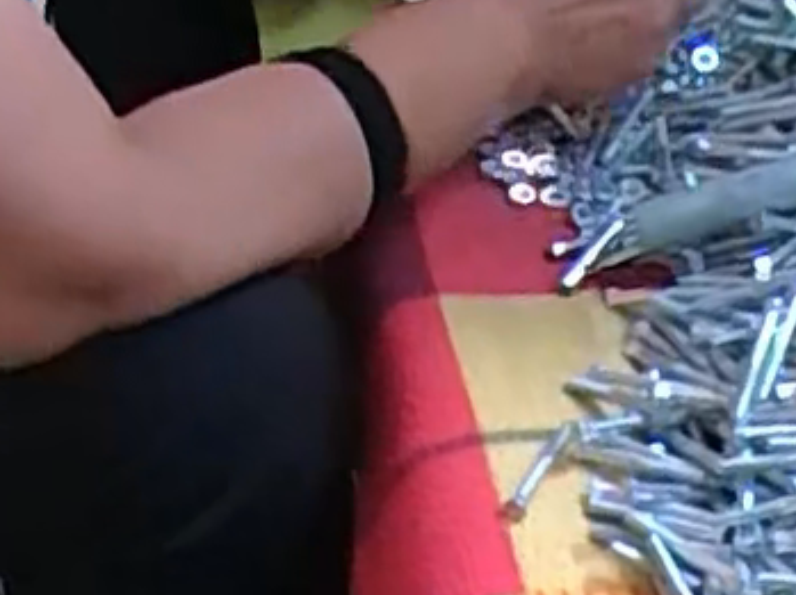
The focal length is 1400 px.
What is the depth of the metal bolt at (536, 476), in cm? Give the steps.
Edge pixels: (576, 422), (504, 518)
True size ≈ 4.9 cm
Size in pixels = √((576 − 504)² + (518 − 422)²) = 120 px
Distance from the camera = focal length × true size / size in pixels = 1400 × 4.9 / 120 = 57.2 cm
